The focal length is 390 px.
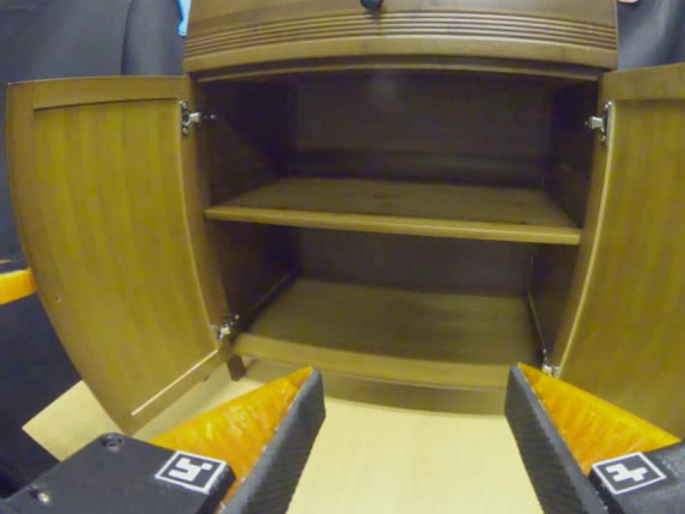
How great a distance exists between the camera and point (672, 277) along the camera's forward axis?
0.737ft

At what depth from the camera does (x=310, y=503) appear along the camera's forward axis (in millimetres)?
433

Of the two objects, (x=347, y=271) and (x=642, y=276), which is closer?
(x=642, y=276)

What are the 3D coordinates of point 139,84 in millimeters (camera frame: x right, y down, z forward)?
(-278, -240, 400)

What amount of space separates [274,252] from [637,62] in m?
1.08

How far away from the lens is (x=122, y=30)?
888mm

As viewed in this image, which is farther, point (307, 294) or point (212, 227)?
point (307, 294)

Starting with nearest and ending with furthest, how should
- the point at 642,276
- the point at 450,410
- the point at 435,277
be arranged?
the point at 642,276 < the point at 450,410 < the point at 435,277

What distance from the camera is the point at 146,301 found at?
1.647ft

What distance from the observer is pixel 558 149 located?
0.56 m

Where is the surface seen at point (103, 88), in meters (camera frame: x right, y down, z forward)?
(-0.306, -0.217, 0.356)

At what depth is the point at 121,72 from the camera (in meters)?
0.97

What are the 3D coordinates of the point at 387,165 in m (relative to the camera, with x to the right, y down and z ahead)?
(0.093, -0.219, 0.788)

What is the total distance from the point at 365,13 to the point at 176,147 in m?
0.33

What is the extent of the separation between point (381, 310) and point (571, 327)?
0.43m

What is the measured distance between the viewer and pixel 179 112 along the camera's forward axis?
479mm

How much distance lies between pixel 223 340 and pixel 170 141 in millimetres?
392

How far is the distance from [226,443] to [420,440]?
0.54m

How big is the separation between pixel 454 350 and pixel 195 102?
631 mm

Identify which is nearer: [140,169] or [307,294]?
[140,169]

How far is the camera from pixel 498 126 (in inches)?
27.03

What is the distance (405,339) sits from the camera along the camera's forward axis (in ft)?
2.27

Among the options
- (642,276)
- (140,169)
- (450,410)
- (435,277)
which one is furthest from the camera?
(435,277)
